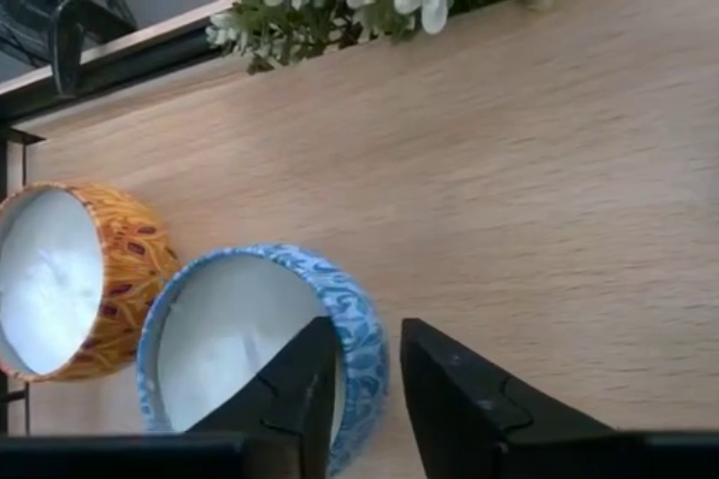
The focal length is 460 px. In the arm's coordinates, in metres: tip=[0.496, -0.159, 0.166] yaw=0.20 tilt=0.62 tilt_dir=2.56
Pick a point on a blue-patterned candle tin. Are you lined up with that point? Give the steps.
Blue-patterned candle tin: at (345, 302)
Where the gripper would land, going straight down: (375, 334)
Error right in the picture ≈ -0.004 m
Error up in the picture ≈ 0.008 m
Picture right, in the arm's axes = (cos(yaw), sin(yaw)) = (cos(0.20), sin(0.20)) = (0.980, 0.199)
Picture up, in the arm's axes = (-sin(yaw), cos(yaw)) = (-0.199, 0.980)
Move = error right * picture right + error up * picture up = -0.004 * (0.980, 0.199) + 0.008 * (-0.199, 0.980) = (-0.006, 0.007) m
Goal = tip + move = (0.496, -0.159) + (-0.006, 0.007) = (0.490, -0.152) m
Distance to move = sqrt((-0.006)^2 + 0.007^2) = 0.009 m
Lined up (within 0.02 m)? 0.009 < 0.02, so yes
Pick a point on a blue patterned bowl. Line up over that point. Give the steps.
Blue patterned bowl: at (244, 296)
Where the gripper would land, going straight down: (375, 334)
Error right in the picture ≈ -0.031 m
Error up in the picture ≈ 0.009 m
Picture right, in the arm's axes = (cos(yaw), sin(yaw)) = (cos(0.20), sin(0.20)) = (0.980, 0.199)
Picture up, in the arm's axes = (-sin(yaw), cos(yaw)) = (-0.199, 0.980)
Move = error right * picture right + error up * picture up = -0.031 * (0.980, 0.199) + 0.009 * (-0.199, 0.980) = (-0.032, 0.003) m
Goal = tip + move = (0.496, -0.159) + (-0.032, 0.003) = (0.464, -0.156) m
Distance to move = sqrt((-0.032)^2 + 0.003^2) = 0.032 m
Already lined up (within 0.02 m)? 0.032 >= 0.02, so no
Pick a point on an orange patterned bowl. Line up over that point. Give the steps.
Orange patterned bowl: at (74, 261)
Where the gripper would land, going straight down: (375, 334)
Error right in the picture ≈ -0.085 m
Error up in the picture ≈ 0.018 m
Picture right, in the arm's axes = (cos(yaw), sin(yaw)) = (cos(0.20), sin(0.20)) = (0.980, 0.199)
Picture up, in the arm's axes = (-sin(yaw), cos(yaw)) = (-0.199, 0.980)
Move = error right * picture right + error up * picture up = -0.085 * (0.980, 0.199) + 0.018 * (-0.199, 0.980) = (-0.087, 0.001) m
Goal = tip + move = (0.496, -0.159) + (-0.087, 0.001) = (0.409, -0.158) m
Distance to move = sqrt((-0.087)^2 + 0.001^2) = 0.087 m
Already lined up (within 0.02 m)? 0.087 >= 0.02, so no
